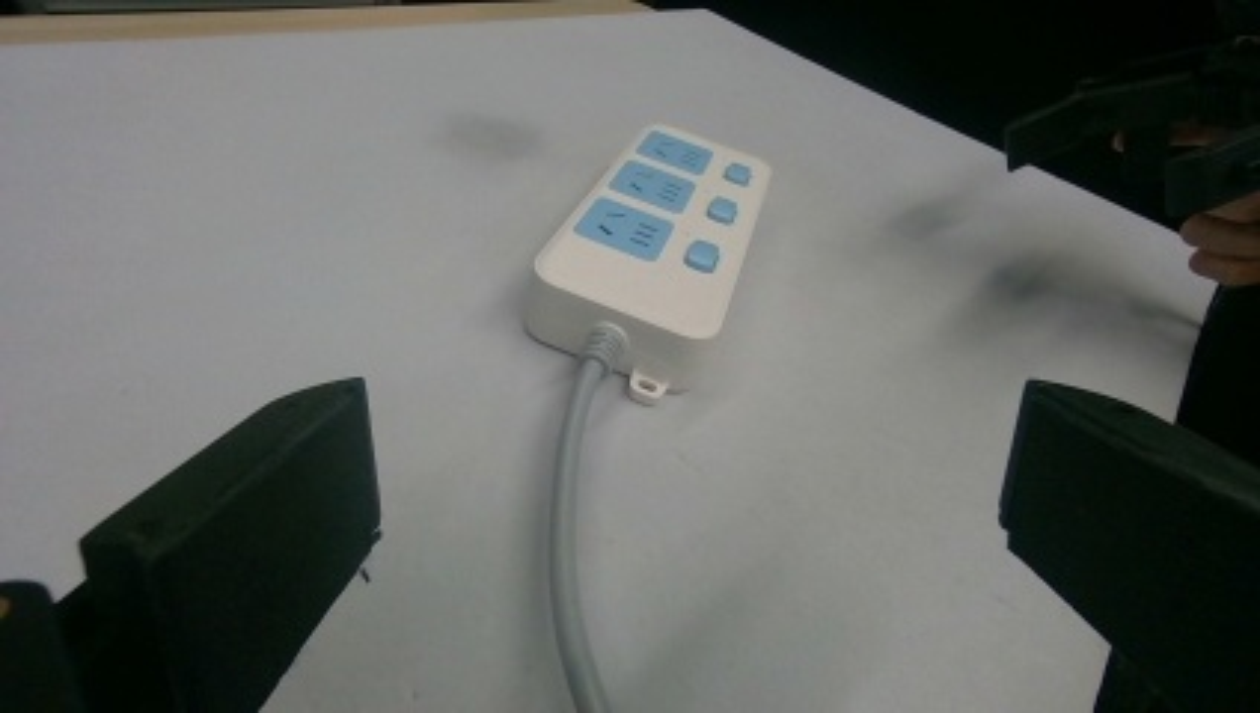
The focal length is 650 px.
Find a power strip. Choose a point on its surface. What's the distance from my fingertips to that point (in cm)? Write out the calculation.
Where the fingertips would meet: pixel (688, 393), depth ≈ 11.2 cm
Power strip: pixel (640, 259), depth ≈ 24.1 cm
Ahead = object depth - fingertip depth = 24.1 - 11.2 = 12.9 cm
Right of the fingertips ≈ -0.6 cm
Down from the fingertips ≈ -4.2 cm
Straight-line distance = sqrt(ahead^2 + right^2 + down^2) = sqrt(12.9^2 + (-0.6)^2 + (-4.2)^2) = 13.6 cm
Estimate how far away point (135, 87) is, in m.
0.307
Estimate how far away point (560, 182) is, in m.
0.331
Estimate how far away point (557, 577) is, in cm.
16.2
